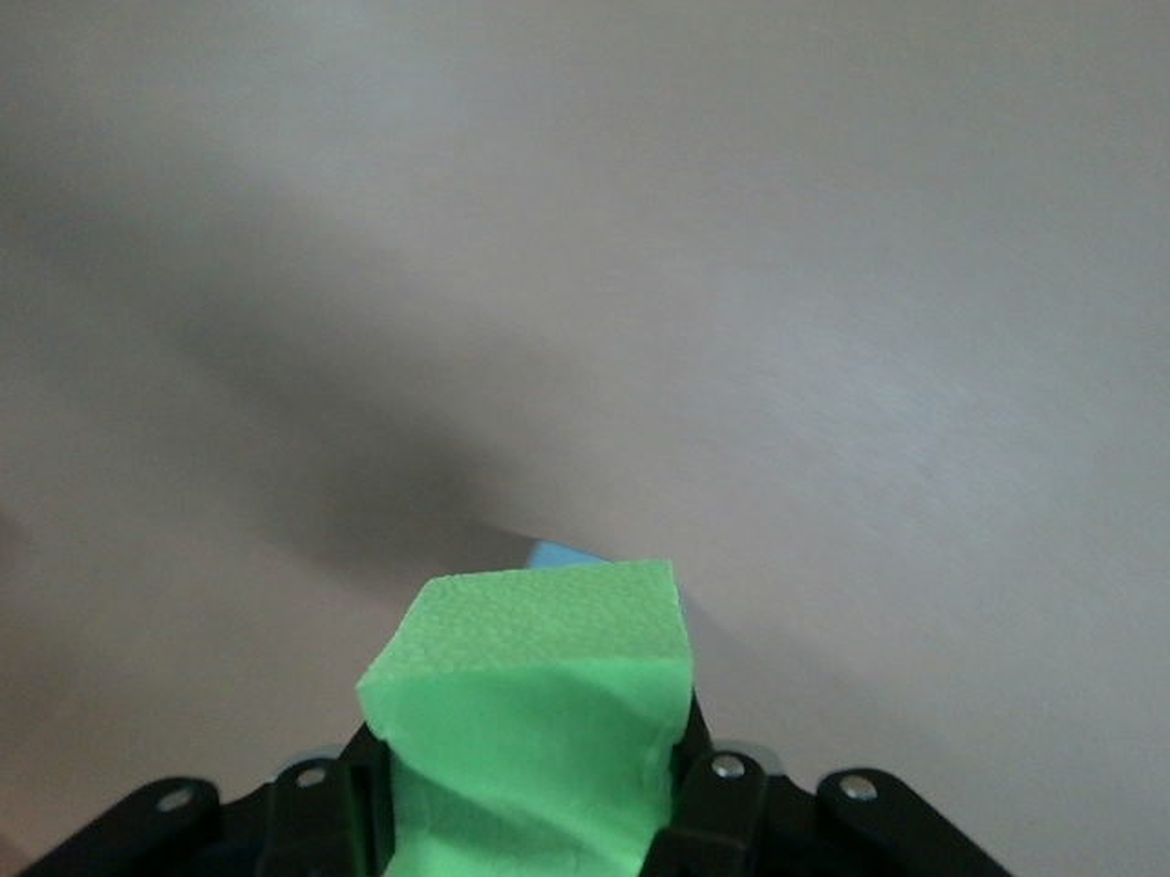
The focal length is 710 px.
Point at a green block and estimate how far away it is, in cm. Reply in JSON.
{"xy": [525, 695], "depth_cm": 12.1}
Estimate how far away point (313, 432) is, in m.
0.308
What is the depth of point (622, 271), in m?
0.297
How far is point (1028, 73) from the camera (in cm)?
28.1
